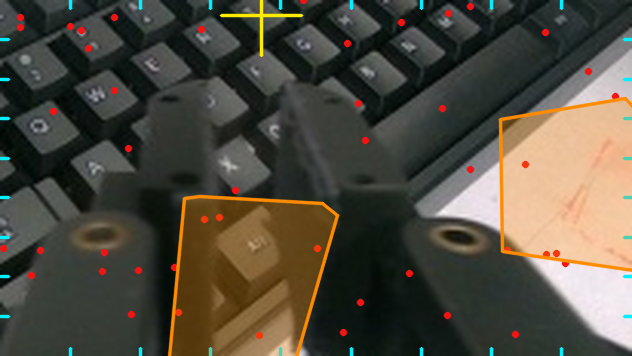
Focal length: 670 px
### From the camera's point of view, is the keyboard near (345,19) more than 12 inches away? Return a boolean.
False

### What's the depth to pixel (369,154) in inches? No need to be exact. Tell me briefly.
Around 3 inches.

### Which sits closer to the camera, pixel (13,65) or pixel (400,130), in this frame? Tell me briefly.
Pixel (13,65) sits closer.

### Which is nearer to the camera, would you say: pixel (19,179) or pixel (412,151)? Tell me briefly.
Pixel (19,179) is nearer.

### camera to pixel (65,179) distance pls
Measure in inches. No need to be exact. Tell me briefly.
It's about 6 inches away.

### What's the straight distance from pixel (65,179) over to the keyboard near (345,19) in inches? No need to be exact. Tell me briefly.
They're about 4 inches apart.

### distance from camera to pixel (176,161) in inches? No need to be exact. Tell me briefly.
Pixel (176,161) sits about 3 inches away.

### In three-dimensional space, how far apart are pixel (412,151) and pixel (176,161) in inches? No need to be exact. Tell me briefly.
Around 5 inches, point to point.

